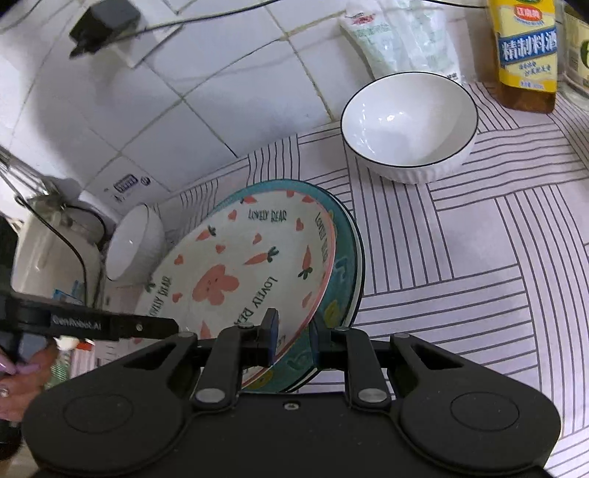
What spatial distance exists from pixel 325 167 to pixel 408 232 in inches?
4.66

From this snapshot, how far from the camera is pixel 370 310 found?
0.625 feet

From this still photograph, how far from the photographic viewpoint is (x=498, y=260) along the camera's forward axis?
15.7 centimetres

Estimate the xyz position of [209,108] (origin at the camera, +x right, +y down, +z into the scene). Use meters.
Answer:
(-0.103, -0.178, 0.294)

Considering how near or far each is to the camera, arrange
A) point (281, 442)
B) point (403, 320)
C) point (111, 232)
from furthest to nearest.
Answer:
point (111, 232)
point (403, 320)
point (281, 442)

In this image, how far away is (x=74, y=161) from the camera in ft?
1.10

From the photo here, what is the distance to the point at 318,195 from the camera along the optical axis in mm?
182

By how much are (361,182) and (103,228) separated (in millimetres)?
529

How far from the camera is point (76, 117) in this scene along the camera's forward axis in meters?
0.26

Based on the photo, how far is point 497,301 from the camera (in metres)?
0.15

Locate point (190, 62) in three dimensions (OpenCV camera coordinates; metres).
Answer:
(-0.113, -0.211, 0.235)

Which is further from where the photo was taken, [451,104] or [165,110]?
[165,110]

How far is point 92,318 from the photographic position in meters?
0.13

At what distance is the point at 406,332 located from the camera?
17.1 cm

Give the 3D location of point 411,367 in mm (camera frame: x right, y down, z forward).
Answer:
(33, 32, 66)

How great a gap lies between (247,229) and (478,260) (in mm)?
181

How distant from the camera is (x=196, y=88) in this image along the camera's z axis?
266 mm

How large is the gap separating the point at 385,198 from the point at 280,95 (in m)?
0.18

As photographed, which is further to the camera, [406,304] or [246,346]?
[406,304]

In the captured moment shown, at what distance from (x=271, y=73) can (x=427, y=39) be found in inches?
6.71

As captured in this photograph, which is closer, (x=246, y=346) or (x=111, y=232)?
(x=246, y=346)

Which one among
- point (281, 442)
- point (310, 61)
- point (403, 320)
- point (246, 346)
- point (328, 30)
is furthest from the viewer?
point (310, 61)

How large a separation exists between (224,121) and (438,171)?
10.41 inches
